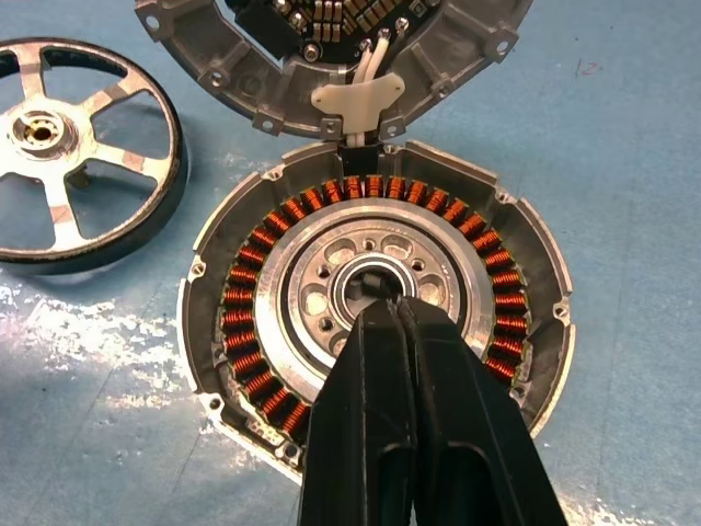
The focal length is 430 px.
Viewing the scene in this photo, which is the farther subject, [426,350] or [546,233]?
[546,233]

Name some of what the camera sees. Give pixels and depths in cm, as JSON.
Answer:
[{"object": "housing", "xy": [229, 319], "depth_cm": 11.6}]

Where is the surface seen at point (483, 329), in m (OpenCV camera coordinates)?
(0.036, 0.017, 0.113)

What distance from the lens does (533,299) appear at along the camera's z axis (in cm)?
11.7

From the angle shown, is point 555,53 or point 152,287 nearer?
point 152,287

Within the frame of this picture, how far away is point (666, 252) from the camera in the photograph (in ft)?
0.491

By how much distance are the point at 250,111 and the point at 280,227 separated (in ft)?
0.109

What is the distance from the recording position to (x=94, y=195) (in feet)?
0.535

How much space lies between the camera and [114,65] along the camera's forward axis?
159 millimetres

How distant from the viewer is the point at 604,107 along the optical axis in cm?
18.2

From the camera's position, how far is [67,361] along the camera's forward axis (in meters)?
0.141

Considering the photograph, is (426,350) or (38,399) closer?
(426,350)

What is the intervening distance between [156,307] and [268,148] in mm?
74

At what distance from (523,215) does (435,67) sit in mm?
46

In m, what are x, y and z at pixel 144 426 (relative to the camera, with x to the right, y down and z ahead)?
(-0.063, 0.051, 0.133)

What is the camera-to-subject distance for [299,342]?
0.114 meters

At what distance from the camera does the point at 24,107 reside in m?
0.138

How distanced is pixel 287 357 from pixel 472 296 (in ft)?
0.170
